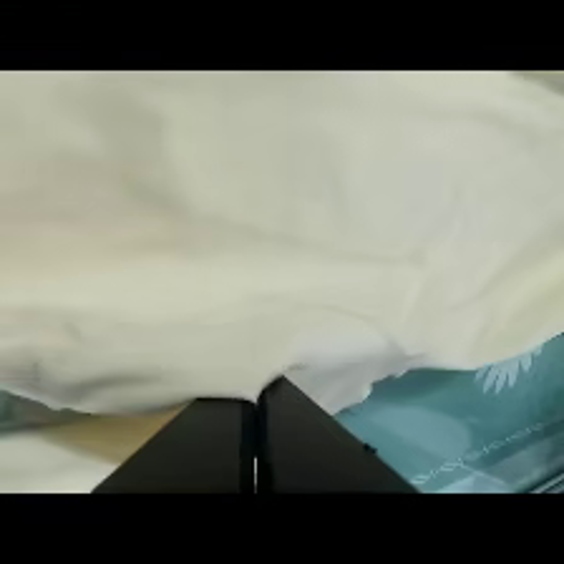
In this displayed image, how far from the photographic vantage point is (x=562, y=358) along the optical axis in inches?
20.02
